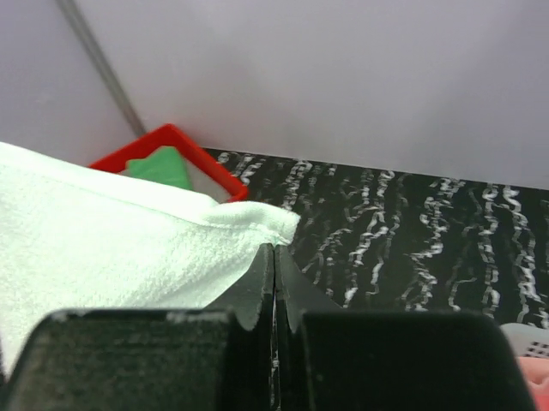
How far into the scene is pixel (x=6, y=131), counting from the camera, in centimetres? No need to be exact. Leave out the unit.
74
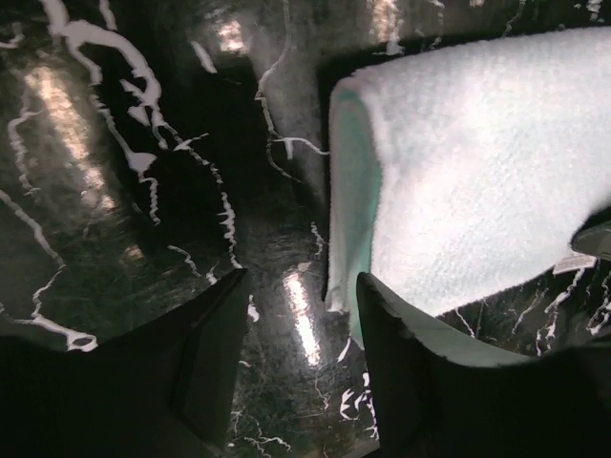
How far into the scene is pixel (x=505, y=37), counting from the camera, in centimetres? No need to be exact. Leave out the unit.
15
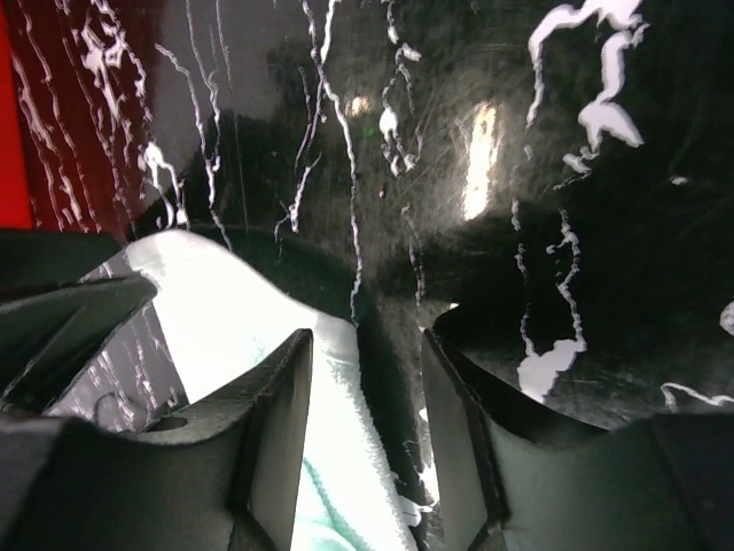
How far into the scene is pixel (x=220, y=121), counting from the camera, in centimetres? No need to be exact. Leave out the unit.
17
